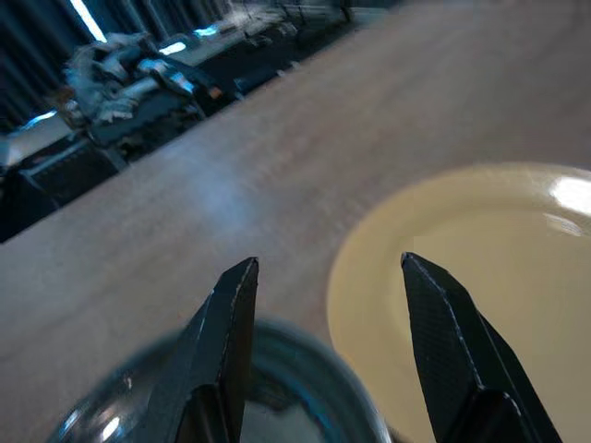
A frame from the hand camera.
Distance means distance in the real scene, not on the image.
As the crow flies, the point at <351, 71> to the point at <340, 261> is 330 millimeters.
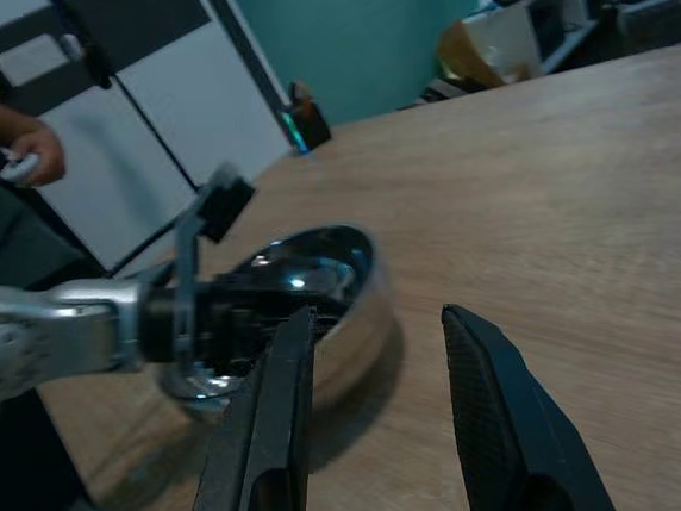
As the crow flies, the point at <145, 291> to the point at <172, 500> is 137 millimeters.
